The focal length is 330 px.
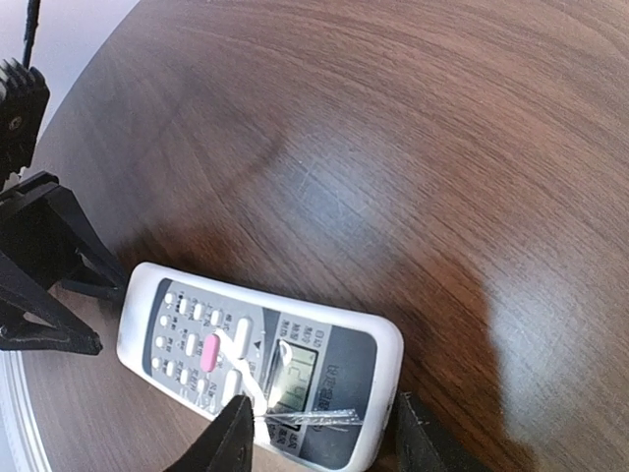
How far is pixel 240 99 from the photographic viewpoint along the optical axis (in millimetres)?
175

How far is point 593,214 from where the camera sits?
3.35 inches

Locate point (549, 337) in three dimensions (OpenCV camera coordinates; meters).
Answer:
(0.071, 0.032, 0.082)

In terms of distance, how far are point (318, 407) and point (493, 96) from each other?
12.8 cm

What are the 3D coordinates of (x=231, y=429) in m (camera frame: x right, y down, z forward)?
(-0.023, 0.050, 0.074)

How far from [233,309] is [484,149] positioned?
10.7 centimetres

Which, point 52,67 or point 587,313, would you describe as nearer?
point 587,313

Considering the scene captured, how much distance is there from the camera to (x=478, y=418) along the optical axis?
85mm

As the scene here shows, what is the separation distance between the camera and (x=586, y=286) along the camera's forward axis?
3.19 inches

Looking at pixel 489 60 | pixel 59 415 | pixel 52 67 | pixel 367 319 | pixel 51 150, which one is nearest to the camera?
pixel 367 319

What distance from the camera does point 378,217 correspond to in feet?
0.391

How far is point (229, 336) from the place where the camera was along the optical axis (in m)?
0.111

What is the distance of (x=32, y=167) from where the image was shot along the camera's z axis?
0.382m

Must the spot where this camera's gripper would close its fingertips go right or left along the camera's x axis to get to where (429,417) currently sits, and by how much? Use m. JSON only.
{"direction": "right", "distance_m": 0.029}

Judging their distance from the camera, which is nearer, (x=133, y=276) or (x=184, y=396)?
(x=184, y=396)

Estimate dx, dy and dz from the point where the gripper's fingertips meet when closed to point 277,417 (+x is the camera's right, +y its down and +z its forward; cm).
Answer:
(-1.5, 0.4, 0.2)

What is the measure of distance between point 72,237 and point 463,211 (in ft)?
0.616

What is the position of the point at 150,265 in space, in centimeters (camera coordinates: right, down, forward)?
(-8.1, 1.5, 14.6)

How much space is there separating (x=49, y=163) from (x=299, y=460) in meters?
0.454

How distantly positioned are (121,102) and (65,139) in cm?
14.8

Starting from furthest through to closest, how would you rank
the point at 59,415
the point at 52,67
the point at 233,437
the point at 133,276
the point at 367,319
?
the point at 52,67
the point at 59,415
the point at 133,276
the point at 367,319
the point at 233,437

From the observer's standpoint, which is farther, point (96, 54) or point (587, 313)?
point (96, 54)

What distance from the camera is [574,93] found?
9.7 cm

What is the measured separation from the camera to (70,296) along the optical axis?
206mm

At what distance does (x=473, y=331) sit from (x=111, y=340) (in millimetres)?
192

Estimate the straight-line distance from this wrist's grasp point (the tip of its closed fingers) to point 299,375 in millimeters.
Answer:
14

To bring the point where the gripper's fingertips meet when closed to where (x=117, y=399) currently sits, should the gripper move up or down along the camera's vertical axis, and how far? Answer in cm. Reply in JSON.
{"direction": "down", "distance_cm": 4.2}
